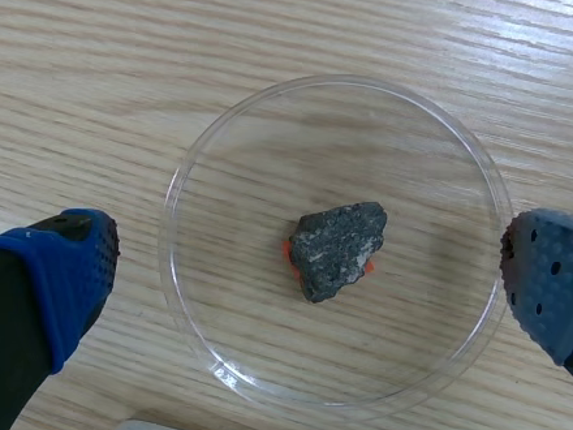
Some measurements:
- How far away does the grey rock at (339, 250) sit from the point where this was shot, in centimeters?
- Roughly 13.1 cm.
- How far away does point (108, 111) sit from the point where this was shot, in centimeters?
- Roughly 14.7 cm.
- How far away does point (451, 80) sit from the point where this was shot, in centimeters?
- Roughly 13.9 cm.
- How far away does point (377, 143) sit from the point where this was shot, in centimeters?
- Roughly 14.1 cm.
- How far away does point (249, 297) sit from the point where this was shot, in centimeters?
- Roughly 14.9 cm.
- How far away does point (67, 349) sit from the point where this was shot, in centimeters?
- Roughly 9.7 cm.
